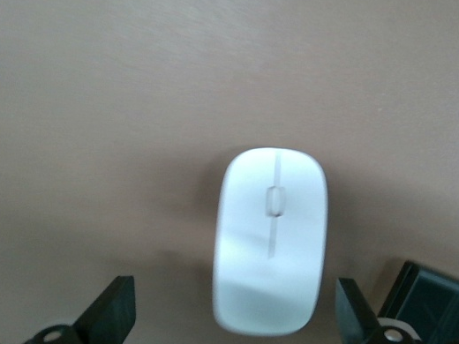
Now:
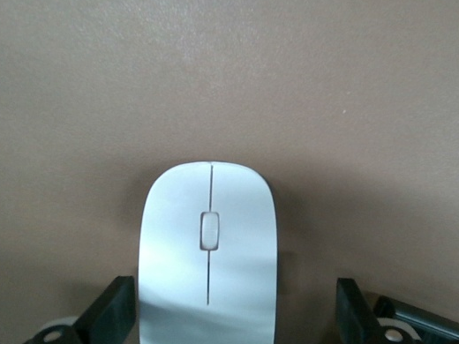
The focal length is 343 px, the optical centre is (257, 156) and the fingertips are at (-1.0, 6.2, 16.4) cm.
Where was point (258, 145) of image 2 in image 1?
[309, 137]
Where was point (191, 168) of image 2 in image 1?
[262, 152]
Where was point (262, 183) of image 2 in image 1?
[316, 167]
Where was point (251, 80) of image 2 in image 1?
[305, 84]
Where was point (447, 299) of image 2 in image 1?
out of view
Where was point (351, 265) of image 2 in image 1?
[382, 239]
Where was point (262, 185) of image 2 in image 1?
[316, 168]
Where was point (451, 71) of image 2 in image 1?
out of view
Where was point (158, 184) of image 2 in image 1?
[235, 164]
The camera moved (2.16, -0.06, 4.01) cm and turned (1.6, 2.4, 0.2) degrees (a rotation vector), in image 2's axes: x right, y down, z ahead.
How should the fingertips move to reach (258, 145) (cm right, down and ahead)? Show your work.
In image 1: (309, 137)
Lens distortion: small
With the camera's turn undone = (309, 137) rotated by (-1.6, -2.4, -0.2) degrees = (294, 147)
Disparity in x = 294 - 258 = 36 px
Pixels from centre = 294 - 257 = 37 px
Depth = (focal length · move right - pixels from centre · move ahead) / disparity = (343 · 2.16 - 37 · 4.01) / 36 = (740.88 - 148.37) / 36 = 592.51 / 36 = 16.5 cm
Right of the camera = (x - centre x) · depth / focal length = (258 - 257) · 16.5 / 343 = 0.0 cm
Down from the camera = (y - centre y) · depth / focal length = (145 - 156) · 16.5 / 343 = -0.5 cm
From the fingertips = (right, down, depth) - fingertips = (0.0, -0.5, 16.5) - (-1.0, 6.2, 16.4) = (1.0, -6.7, 0.1) cm
Between the fingers? no
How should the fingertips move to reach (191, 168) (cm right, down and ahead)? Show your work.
In image 1: (262, 152)
Lens distortion: small
With the camera's turn undone = (262, 152) rotated by (-1.6, -2.4, -0.2) degrees = (248, 162)
Disparity in x = 248 - 191 = 57 px
Pixels from centre = 248 - 257 = -9 px
Depth = (focal length · move right - pixels from centre · move ahead) / disparity = (343 · 2.16 - (-9) · 4.01) / 57 = (740.88 - (-36.09)) / 57 = 776.97 / 57 = 13.6 cm
Right of the camera = (x - centre x) · depth / focal length = (191 - 257) · 13.6 / 343 = -2.6 cm
Down from the camera = (y - centre y) · depth / focal length = (168 - 156) · 13.6 / 343 = 0.5 cm
From the fingertips = (right, down, depth) - fingertips = (-2.6, 0.5, 13.6) - (-1.0, 6.2, 16.4) = (-1.6, -5.7, -2.8) cm
Between the fingers? no
